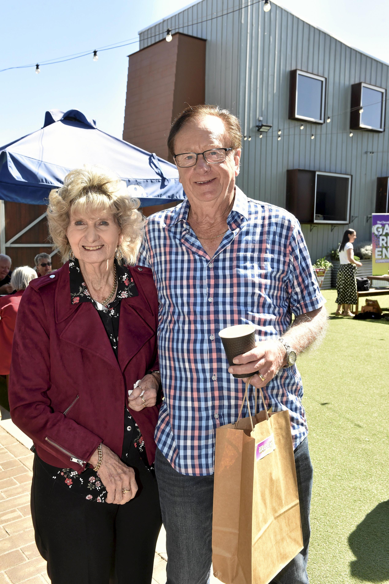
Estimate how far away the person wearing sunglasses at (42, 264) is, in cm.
619.5
